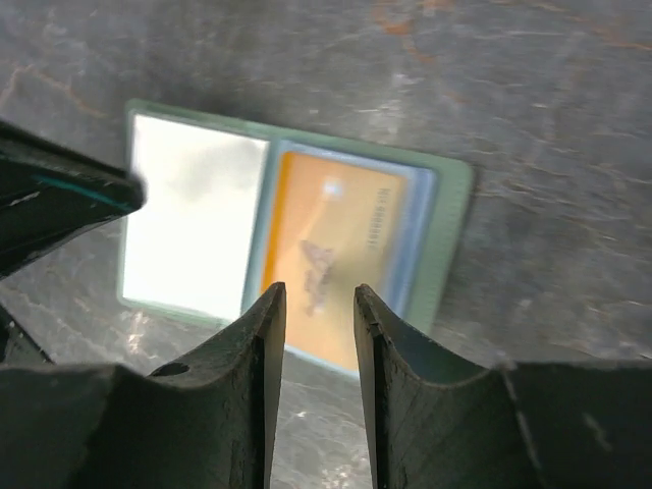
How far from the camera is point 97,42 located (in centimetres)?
21.4

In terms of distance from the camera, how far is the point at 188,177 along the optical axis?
0.584 ft

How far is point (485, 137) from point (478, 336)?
78mm

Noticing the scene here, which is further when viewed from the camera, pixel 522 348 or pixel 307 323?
pixel 307 323

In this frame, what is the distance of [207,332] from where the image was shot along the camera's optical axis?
0.723ft

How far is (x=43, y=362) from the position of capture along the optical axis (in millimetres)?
290

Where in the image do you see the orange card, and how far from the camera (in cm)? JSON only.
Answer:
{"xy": [341, 218], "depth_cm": 16.2}

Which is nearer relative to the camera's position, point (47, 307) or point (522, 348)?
point (522, 348)

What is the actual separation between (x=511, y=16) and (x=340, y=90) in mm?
66

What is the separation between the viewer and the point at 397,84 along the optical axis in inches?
6.12

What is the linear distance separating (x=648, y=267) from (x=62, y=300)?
31.9 cm

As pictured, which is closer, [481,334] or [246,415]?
[246,415]

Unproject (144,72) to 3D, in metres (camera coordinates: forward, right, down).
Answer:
(0.205, -0.093, -0.090)

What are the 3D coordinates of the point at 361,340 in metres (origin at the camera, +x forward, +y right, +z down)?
(0.118, 0.011, 0.028)

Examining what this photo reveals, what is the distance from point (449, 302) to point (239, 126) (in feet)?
0.39

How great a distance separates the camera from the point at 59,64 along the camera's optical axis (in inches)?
8.99

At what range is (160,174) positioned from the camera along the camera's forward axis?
0.583 ft

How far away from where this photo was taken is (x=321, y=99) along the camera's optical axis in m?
0.17
